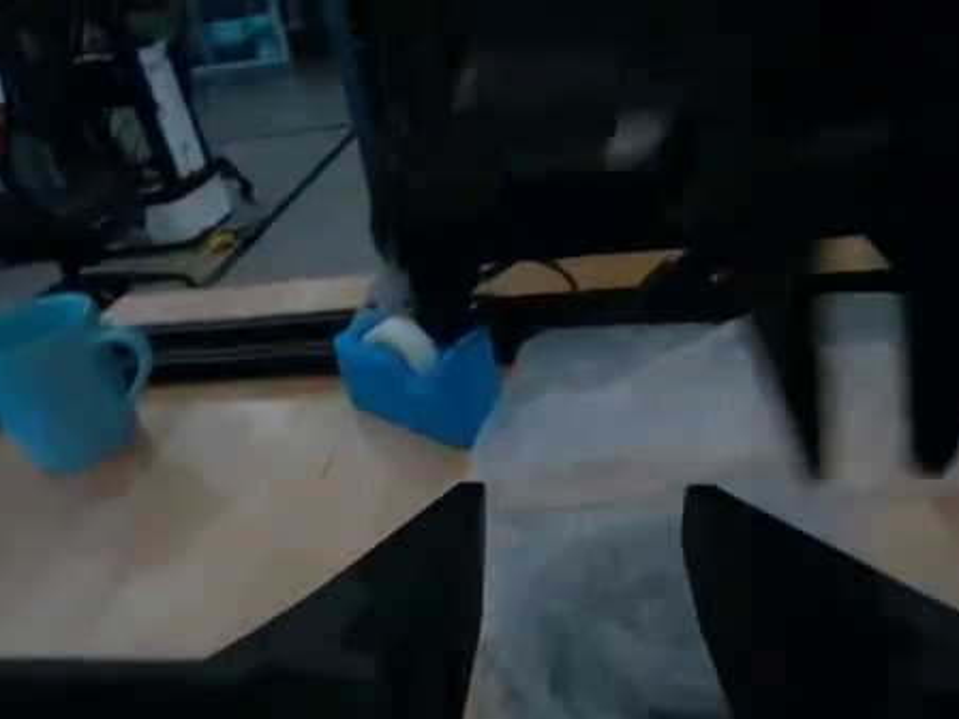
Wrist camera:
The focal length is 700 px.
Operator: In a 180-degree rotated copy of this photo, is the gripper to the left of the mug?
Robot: yes
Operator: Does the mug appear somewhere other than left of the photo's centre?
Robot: no
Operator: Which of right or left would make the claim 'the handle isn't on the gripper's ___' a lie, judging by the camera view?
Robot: left
